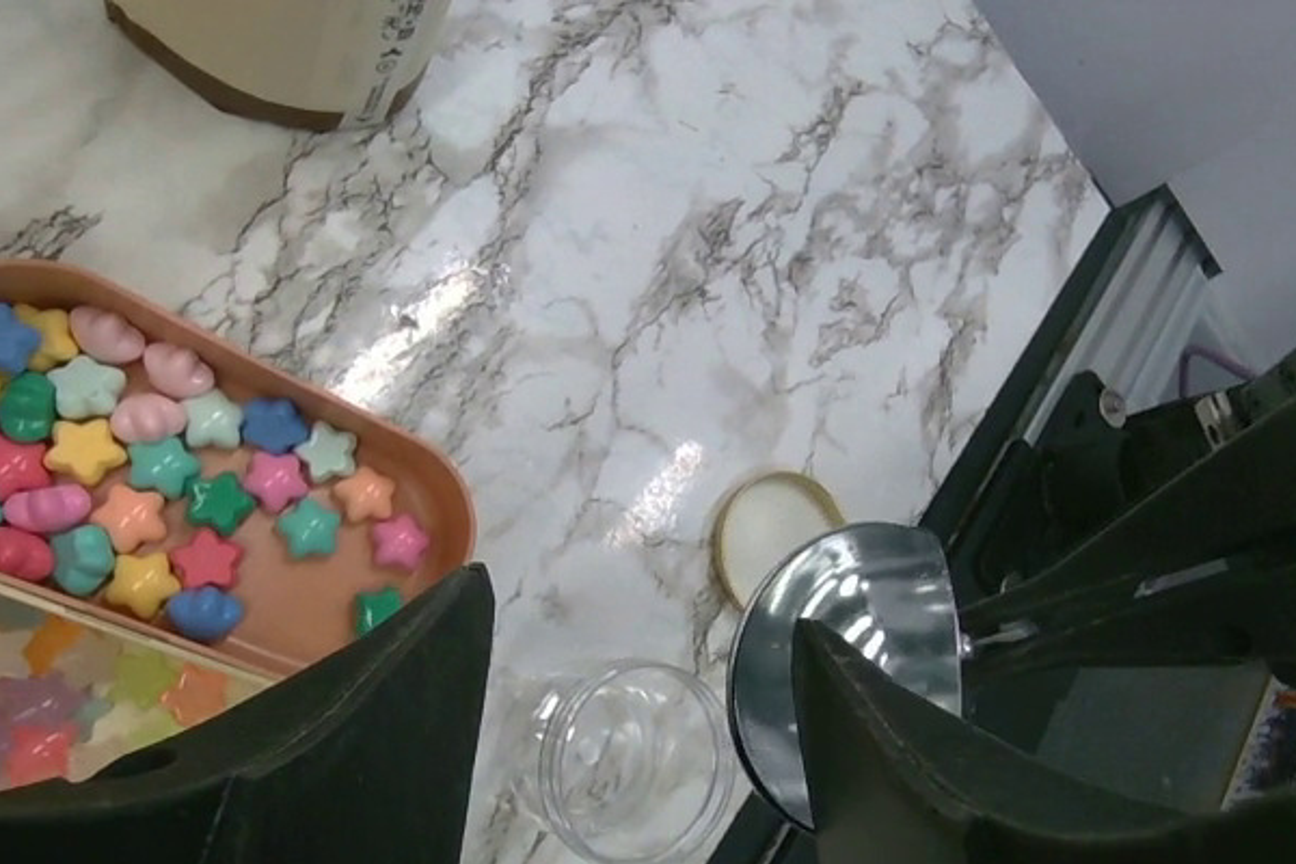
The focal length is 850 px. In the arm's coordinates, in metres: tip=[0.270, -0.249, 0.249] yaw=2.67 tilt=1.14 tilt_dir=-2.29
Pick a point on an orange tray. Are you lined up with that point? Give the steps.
Orange tray: pixel (301, 603)
Spot straight below the gripper: (390, 674)
Gap right in the picture: about -0.037 m
Gap up in the picture: about 0.027 m
Picture right, in the arm's axes = (cos(yaw), sin(yaw)) = (cos(2.67), sin(2.67)) = (-0.891, 0.454)
Picture up, in the arm's axes = (-sin(yaw), cos(yaw)) = (-0.454, -0.891)
Move = gap right * picture right + gap up * picture up = -0.037 * (-0.891, 0.454) + 0.027 * (-0.454, -0.891) = (0.021, -0.041) m
Goal = tip + move = (0.270, -0.249) + (0.021, -0.041) = (0.291, -0.290) m
Distance to move = sqrt(0.021^2 + (-0.041)^2) = 0.046 m
Lined up (within 0.02 m)? 0.046 >= 0.02, so no
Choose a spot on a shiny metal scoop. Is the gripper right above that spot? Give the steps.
Shiny metal scoop: pixel (871, 582)
Spot straight below the gripper: (390, 674)
Gap right in the picture: about 0.071 m
Gap up in the picture: about 0.017 m
Picture right, in the arm's axes = (cos(yaw), sin(yaw)) = (cos(2.67), sin(2.67)) = (-0.891, 0.454)
Picture up, in the arm's axes = (-sin(yaw), cos(yaw)) = (-0.454, -0.891)
Move = gap right * picture right + gap up * picture up = 0.071 * (-0.891, 0.454) + 0.017 * (-0.454, -0.891) = (-0.071, 0.017) m
Goal = tip + move = (0.270, -0.249) + (-0.071, 0.017) = (0.199, -0.232) m
Distance to move = sqrt((-0.071)^2 + 0.017^2) = 0.073 m
Lined up (within 0.02 m)? 0.073 >= 0.02, so no
